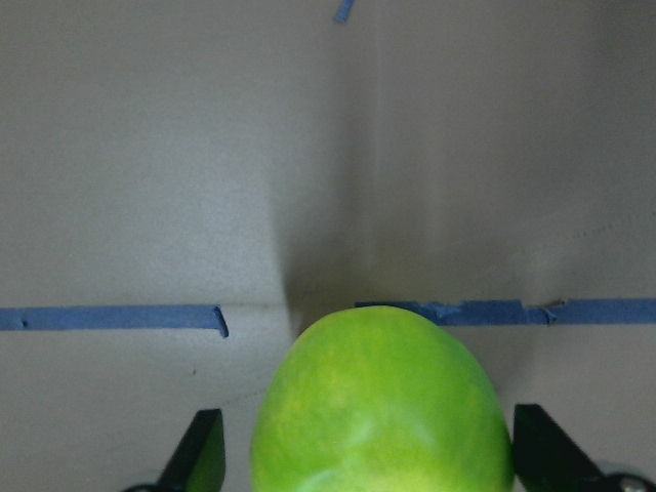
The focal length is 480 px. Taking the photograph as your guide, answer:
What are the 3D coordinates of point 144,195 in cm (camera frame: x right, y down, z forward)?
(-6.6, -1.8, 16.9)

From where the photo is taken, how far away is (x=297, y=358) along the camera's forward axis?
139 millimetres

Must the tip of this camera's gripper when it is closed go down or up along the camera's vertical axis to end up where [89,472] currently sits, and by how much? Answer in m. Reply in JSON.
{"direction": "down", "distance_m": 0.042}

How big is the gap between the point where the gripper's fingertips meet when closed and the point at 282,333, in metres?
0.043

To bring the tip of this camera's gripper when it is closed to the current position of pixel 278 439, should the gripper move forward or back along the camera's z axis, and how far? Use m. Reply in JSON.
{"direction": "back", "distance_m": 0.034}

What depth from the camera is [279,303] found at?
0.578 feet

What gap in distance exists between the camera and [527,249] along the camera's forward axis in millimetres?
162

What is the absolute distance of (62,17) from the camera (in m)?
0.153

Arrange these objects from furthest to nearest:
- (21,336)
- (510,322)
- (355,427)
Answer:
(21,336) → (510,322) → (355,427)

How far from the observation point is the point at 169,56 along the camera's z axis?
0.154 m

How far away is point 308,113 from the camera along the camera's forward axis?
6.11 inches

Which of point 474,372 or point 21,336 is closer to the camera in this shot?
point 474,372

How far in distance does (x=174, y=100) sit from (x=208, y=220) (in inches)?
1.64

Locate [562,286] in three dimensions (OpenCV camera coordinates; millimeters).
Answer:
(80, 14, 165)

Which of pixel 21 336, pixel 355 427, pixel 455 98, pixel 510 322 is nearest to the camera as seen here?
pixel 355 427

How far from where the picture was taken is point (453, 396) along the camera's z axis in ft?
0.406

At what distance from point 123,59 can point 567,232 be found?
6.19 inches

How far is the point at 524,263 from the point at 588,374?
51mm

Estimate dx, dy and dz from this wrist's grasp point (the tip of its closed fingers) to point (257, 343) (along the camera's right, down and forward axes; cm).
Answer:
(-3.9, -2.0, 2.2)

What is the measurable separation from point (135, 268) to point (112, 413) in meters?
0.068

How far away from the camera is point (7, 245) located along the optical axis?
179mm

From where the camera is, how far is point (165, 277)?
0.582ft

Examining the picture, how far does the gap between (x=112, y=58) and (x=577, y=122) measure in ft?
0.494

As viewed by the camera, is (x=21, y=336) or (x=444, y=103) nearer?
(x=444, y=103)

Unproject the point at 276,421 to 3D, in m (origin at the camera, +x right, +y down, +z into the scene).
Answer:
(-0.015, 0.048, 0.130)
